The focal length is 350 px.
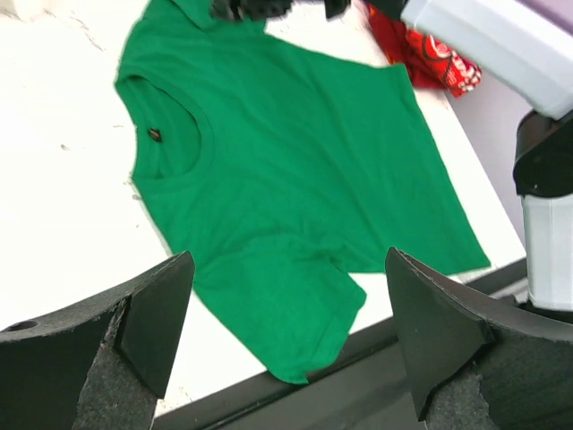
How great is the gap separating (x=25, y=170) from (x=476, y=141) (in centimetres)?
89.0

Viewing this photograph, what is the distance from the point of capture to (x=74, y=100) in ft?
1.276

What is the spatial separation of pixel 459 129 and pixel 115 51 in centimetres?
73.1

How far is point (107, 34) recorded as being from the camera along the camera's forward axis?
445 mm

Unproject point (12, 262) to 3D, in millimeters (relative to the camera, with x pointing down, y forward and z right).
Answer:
(41, 304, -245)

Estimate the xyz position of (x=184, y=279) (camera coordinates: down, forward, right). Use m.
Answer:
(0.024, 0.137, -0.042)

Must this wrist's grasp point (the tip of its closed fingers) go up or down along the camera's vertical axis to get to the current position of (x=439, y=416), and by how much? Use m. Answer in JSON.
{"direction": "down", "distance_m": 0.037}

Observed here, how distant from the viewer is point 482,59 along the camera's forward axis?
329 mm

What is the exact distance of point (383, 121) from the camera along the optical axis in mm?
664

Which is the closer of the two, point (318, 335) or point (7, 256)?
point (7, 256)

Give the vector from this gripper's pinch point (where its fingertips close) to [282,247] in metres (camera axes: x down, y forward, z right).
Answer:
(0.019, 0.281, -0.009)

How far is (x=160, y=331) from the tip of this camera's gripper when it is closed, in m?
0.058

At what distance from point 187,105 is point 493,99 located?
2.366 feet

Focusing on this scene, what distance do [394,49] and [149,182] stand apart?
62.5 centimetres

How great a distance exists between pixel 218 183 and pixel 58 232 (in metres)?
0.175

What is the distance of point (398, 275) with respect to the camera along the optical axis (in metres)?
0.132

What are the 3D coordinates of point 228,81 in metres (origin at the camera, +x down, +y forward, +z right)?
(-0.197, 0.509, -0.091)

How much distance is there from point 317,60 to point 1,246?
54.4 centimetres

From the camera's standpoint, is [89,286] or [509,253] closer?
[89,286]

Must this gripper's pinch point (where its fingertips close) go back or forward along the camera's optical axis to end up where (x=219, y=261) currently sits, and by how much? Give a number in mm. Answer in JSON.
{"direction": "forward", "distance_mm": 241}

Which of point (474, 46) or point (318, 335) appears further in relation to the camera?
point (318, 335)

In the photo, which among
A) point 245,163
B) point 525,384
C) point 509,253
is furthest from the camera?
point 509,253

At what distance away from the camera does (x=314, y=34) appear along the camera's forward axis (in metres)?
0.678

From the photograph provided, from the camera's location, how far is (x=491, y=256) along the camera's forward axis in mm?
683

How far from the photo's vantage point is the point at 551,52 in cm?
30.2

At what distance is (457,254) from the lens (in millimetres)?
624

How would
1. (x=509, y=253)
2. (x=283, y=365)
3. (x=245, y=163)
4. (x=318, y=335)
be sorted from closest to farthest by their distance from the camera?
(x=283, y=365), (x=318, y=335), (x=245, y=163), (x=509, y=253)
